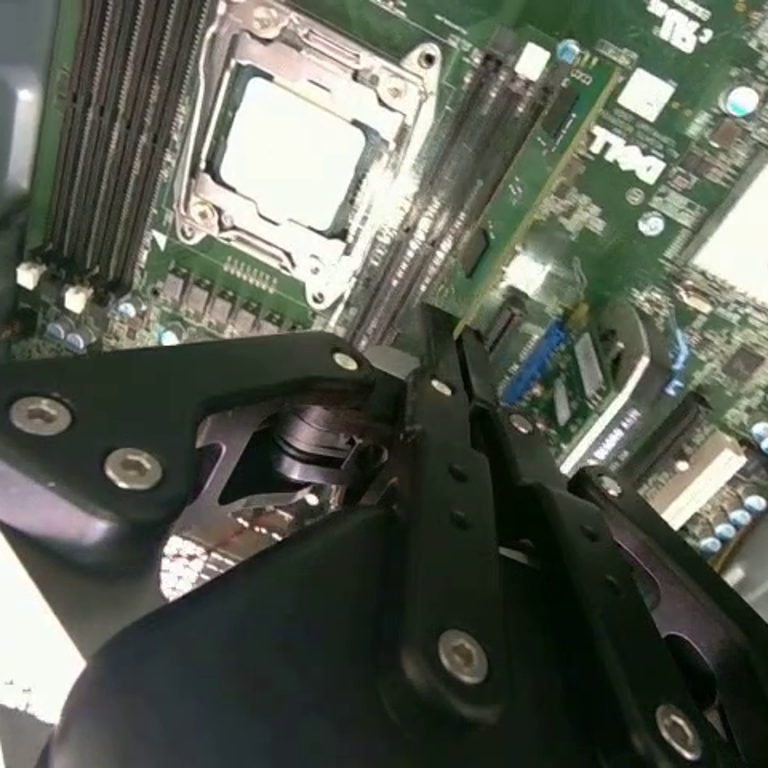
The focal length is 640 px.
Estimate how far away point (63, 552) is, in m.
0.068
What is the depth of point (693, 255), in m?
0.210
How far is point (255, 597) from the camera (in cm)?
6.8
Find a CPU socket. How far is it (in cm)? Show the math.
Position in the image: (309, 127)
Opposite edges: (189, 128), (408, 185)
Apparent size = √((408 - 189)² + (185 - 128)²) = 226 px
Physical size ≈ 7.9 cm
Depth = focal length × physical size / apparent size = 640 × 7.9 / 226 = 22.4 cm
